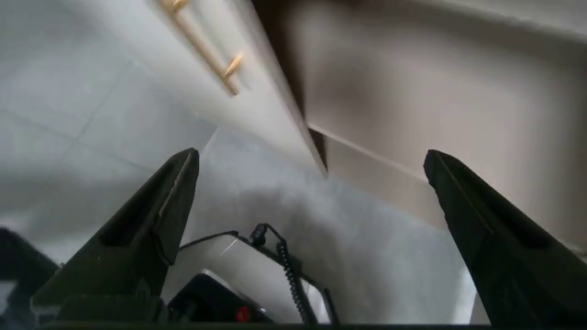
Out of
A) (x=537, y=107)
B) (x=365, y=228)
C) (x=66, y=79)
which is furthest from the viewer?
(x=365, y=228)

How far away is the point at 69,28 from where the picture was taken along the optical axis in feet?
1.61

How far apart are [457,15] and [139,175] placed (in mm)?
801

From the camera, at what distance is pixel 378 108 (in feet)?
1.42

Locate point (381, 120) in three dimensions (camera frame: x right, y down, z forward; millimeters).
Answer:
(126, -62, 427)

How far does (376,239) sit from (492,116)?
442mm

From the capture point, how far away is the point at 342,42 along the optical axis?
1.555ft

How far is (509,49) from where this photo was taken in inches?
16.32

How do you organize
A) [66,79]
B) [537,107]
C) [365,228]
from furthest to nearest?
[365,228] → [66,79] → [537,107]

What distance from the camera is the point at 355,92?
448 mm

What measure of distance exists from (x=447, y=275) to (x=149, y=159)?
31.85 inches

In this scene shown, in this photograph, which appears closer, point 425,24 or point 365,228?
point 425,24

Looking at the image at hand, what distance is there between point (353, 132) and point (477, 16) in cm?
24.6

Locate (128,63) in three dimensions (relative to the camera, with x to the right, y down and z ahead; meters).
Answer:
(-0.333, -0.205, 0.608)

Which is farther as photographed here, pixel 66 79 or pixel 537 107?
pixel 66 79

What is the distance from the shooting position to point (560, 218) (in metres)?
0.35

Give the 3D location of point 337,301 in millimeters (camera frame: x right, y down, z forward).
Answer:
(112, 344, 750)

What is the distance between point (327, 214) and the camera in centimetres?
80.3

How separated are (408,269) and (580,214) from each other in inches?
16.61

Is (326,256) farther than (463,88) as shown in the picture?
Yes

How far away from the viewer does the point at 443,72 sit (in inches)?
16.78

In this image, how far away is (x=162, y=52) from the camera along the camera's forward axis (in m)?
0.44

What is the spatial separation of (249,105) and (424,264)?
1.826ft
